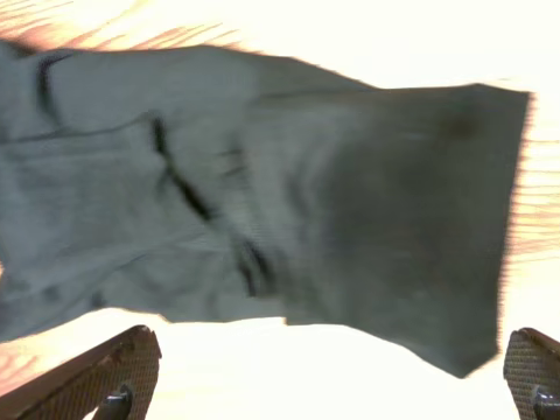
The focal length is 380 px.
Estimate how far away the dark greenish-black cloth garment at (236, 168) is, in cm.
28.1
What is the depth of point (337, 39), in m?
0.229
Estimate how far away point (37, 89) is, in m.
0.270
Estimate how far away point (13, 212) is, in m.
0.284
